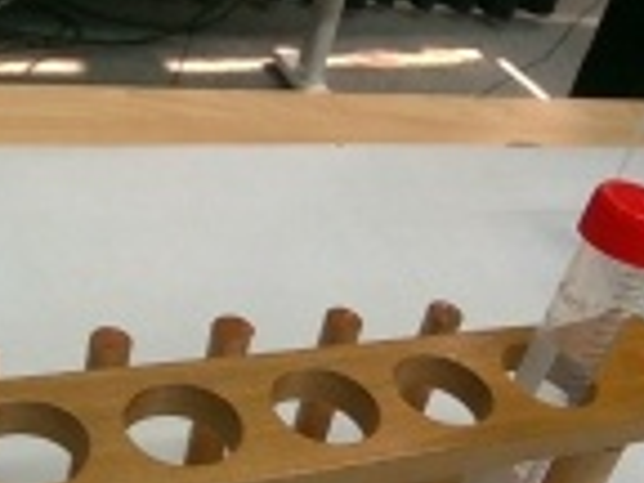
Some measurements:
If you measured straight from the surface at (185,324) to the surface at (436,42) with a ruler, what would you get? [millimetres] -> 2224 mm
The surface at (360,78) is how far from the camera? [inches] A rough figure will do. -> 85 in
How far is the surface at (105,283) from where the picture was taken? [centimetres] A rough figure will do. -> 35 cm
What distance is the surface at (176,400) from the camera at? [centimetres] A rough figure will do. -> 19 cm
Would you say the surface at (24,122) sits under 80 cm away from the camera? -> yes
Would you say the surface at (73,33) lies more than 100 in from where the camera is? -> no
